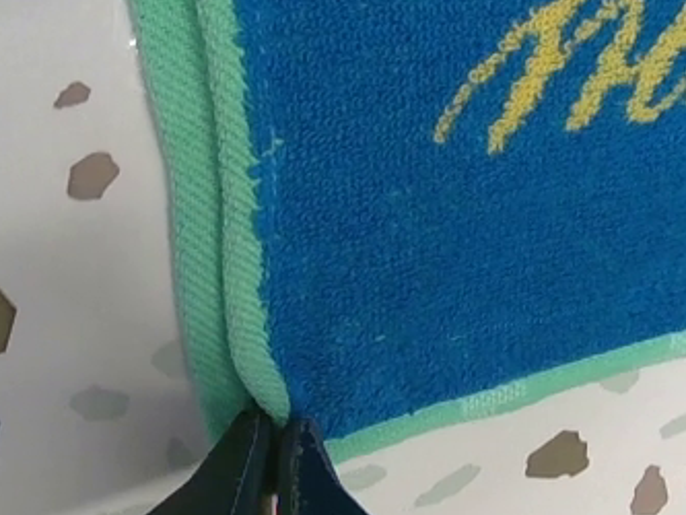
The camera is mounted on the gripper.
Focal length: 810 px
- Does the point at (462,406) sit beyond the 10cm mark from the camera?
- yep
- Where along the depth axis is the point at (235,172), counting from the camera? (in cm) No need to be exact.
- ~12cm
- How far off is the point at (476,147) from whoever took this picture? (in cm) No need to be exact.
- ~14cm
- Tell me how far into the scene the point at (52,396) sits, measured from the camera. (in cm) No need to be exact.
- ~13cm
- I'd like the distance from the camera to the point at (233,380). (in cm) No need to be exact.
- ~14cm
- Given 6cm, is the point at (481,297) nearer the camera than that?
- nope
